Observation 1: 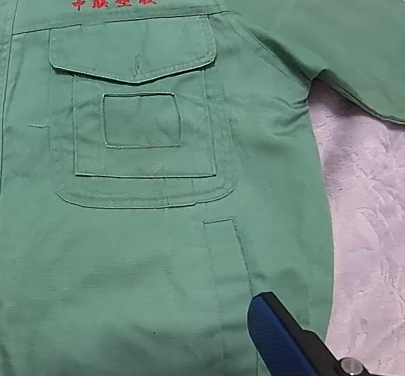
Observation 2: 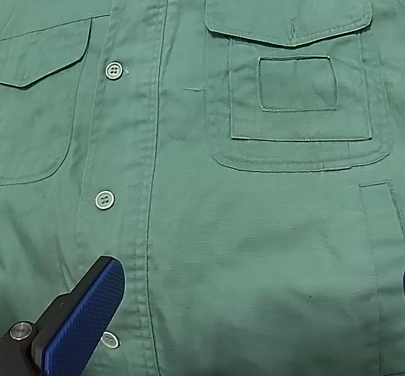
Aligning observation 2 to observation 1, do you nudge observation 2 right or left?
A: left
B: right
A
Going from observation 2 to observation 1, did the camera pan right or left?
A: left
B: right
B
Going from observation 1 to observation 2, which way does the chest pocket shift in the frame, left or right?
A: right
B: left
A
